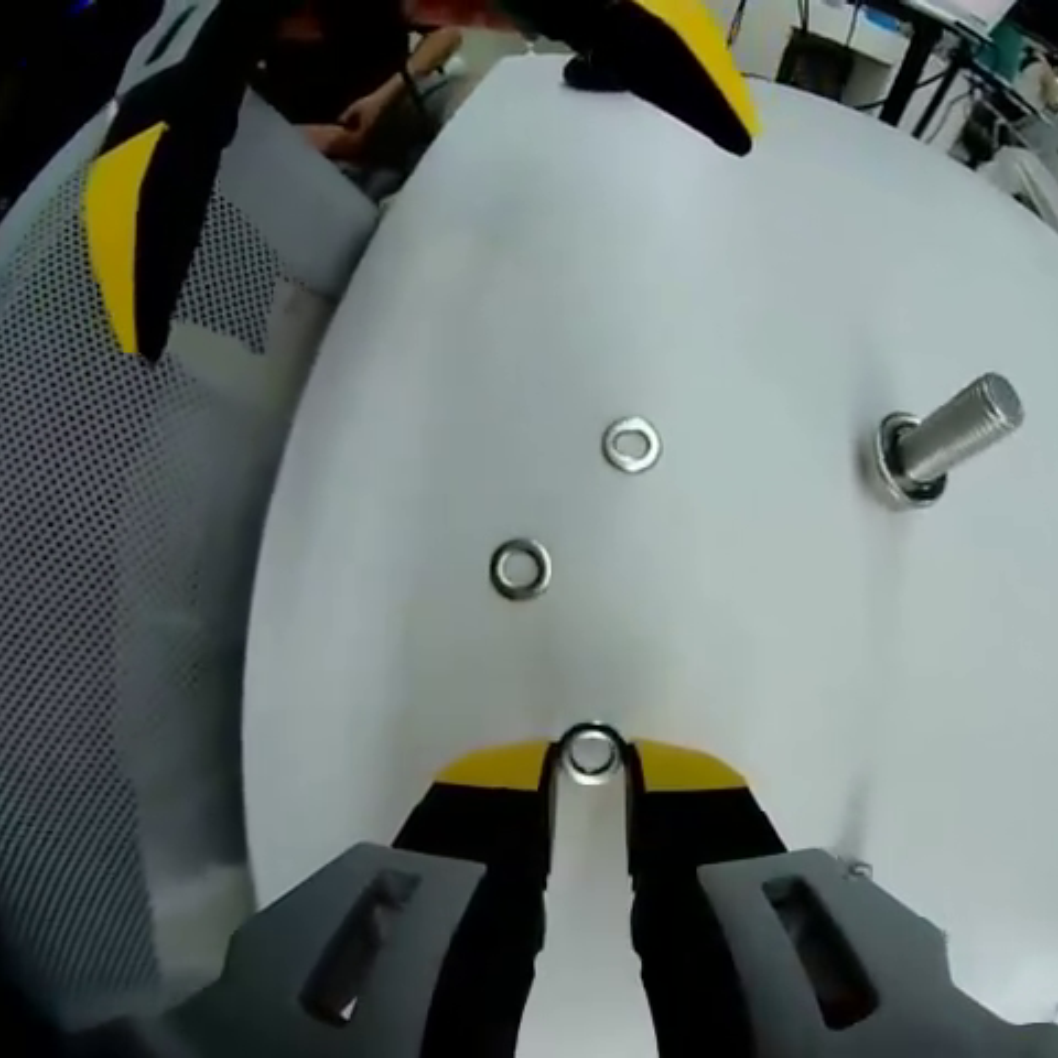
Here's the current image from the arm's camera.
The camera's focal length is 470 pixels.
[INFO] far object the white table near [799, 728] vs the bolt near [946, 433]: the white table
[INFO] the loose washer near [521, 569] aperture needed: 1.9 cm
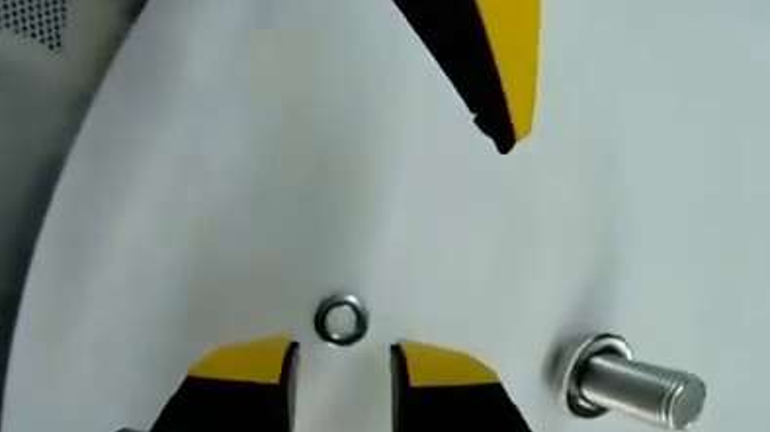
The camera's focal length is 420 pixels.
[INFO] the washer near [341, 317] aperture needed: 1.9 cm
